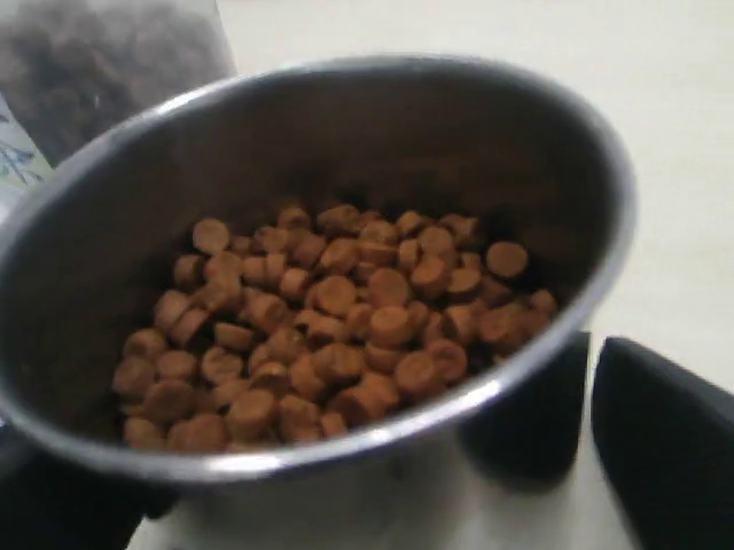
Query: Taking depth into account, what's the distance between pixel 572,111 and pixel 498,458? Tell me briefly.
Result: Estimated: 6.4 cm.
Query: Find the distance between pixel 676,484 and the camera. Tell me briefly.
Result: Around 7.5 cm.
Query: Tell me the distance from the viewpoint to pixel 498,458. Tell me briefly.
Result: 10.7 cm, roughly.
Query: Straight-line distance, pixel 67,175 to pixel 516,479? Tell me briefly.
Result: About 10.0 cm apart.
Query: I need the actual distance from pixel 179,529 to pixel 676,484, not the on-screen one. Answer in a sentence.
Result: The distance is about 7.6 cm.
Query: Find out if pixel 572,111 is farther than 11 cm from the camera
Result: no
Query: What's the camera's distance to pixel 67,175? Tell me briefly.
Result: Somewhere near 9.9 cm.
